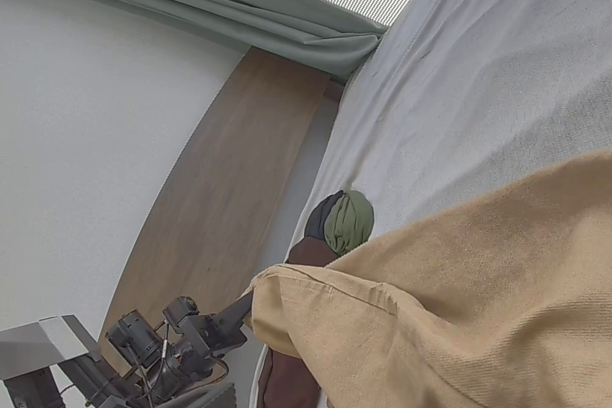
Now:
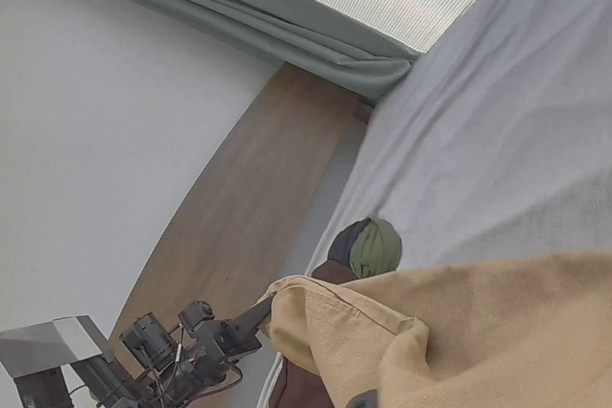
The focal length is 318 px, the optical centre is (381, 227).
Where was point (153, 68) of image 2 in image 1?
[120, 65]
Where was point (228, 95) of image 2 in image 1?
[197, 85]
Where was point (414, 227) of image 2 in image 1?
[385, 193]
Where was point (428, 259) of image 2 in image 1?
[399, 220]
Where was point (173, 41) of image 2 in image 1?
[138, 36]
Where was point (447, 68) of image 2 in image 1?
[412, 35]
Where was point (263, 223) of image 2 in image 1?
[241, 209]
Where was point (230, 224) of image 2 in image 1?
[209, 213]
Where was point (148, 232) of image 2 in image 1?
[127, 229]
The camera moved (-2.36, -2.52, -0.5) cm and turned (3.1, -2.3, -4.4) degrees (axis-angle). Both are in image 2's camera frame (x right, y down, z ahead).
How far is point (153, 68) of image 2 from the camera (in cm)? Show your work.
In image 1: (120, 65)
Lens distortion: too large to triangulate
Depth by eye ≈ 107.4 cm
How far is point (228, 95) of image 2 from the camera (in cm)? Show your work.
In image 1: (197, 85)
Lens distortion: too large to triangulate
Depth by eye ≈ 119.6 cm
